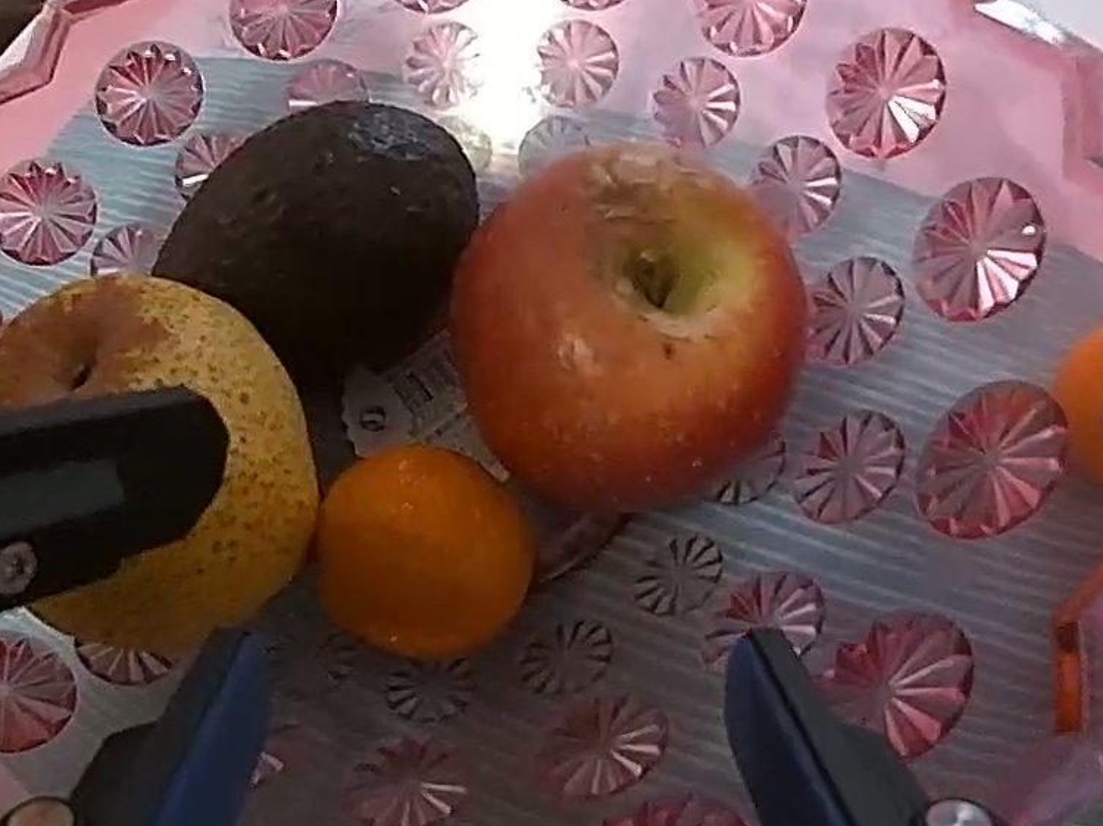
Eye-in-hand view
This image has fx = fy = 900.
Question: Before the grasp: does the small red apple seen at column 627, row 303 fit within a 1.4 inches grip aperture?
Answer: nope

